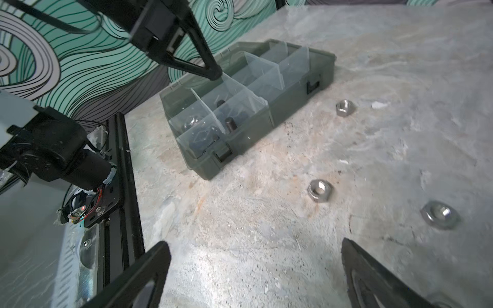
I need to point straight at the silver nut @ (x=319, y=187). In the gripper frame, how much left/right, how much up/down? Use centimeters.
Move 8.5 centimeters to the right and 5.0 centimeters down.
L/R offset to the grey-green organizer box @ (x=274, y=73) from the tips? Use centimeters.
My estimate is 4.4 centimeters to the right.
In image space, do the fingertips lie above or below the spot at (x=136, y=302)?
In the image, the fingertips are above the spot at (x=136, y=302).
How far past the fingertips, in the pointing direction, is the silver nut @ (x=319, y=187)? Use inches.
I'd say 4.5 inches.
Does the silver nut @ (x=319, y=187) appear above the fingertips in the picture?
Yep.
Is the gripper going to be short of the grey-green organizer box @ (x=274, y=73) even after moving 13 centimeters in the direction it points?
Yep
